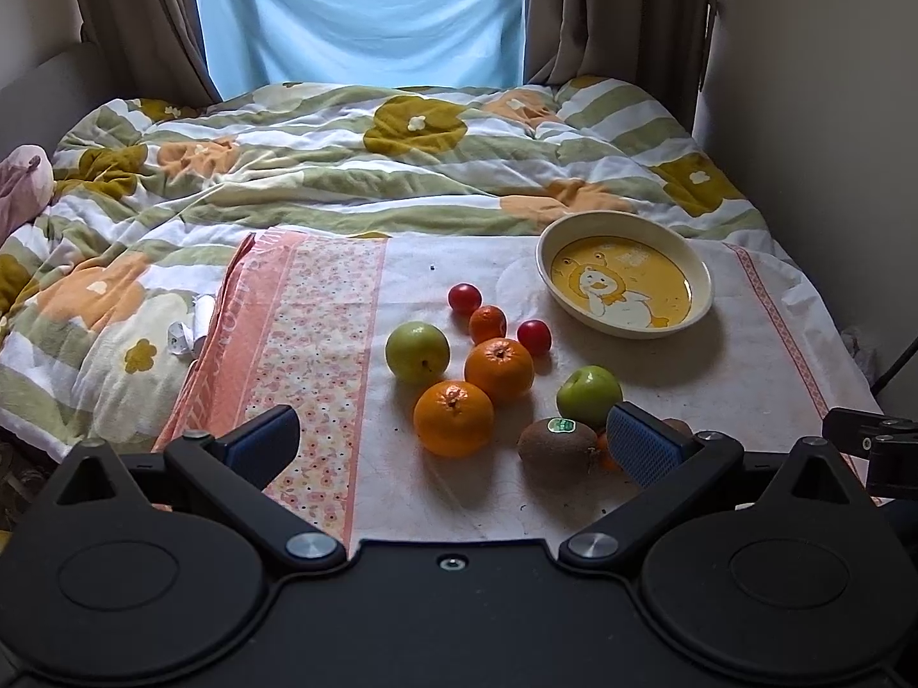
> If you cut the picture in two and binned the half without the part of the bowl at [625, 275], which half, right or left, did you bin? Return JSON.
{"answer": "left"}
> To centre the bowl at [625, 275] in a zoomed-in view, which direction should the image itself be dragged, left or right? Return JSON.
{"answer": "left"}
